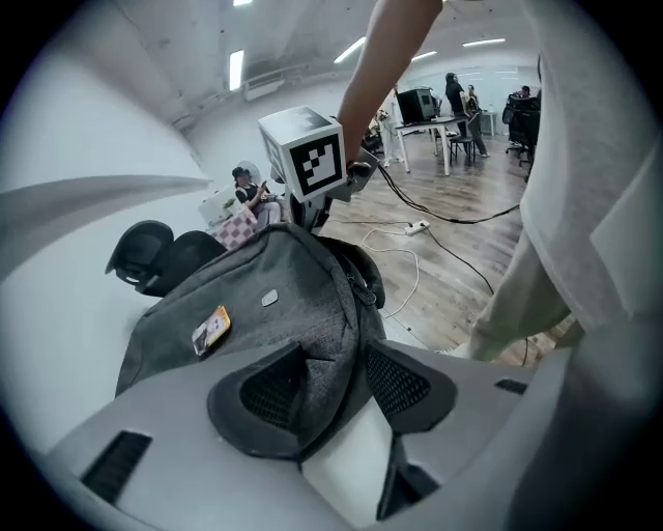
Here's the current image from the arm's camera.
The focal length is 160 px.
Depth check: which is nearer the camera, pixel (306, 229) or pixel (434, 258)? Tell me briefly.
It looks like pixel (306, 229) is nearer.
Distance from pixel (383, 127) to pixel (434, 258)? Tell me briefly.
Around 3.10 m.
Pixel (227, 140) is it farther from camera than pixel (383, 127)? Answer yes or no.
yes
